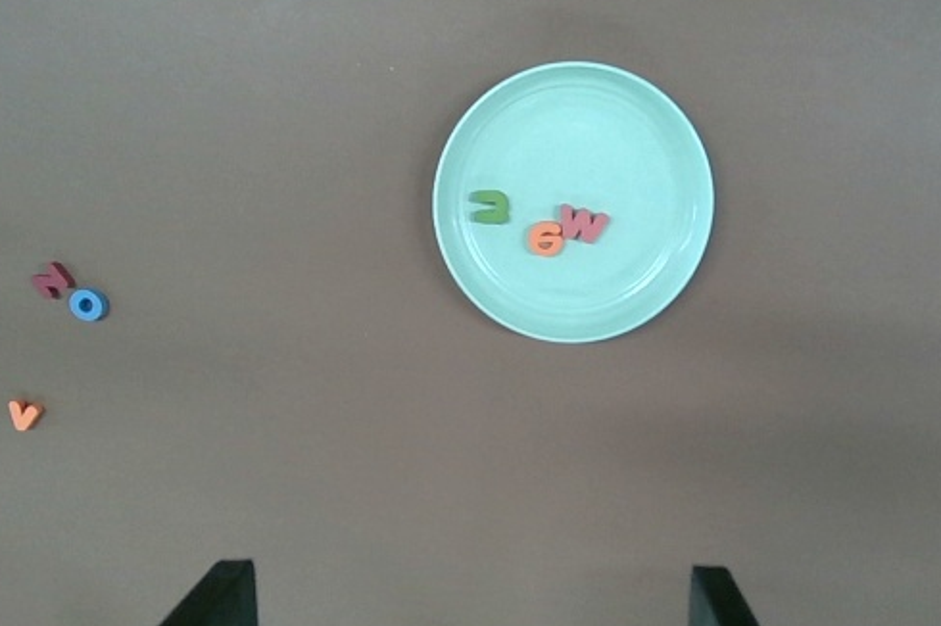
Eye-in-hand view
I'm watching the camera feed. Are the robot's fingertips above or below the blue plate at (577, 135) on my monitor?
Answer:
The robot's fingertips appear below the blue plate at (577, 135) in the image.
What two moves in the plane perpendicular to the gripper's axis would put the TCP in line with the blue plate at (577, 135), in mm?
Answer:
Move 49 mm right and 143 mm up.
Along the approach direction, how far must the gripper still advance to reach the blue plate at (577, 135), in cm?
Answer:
Approx. 38.9 cm.
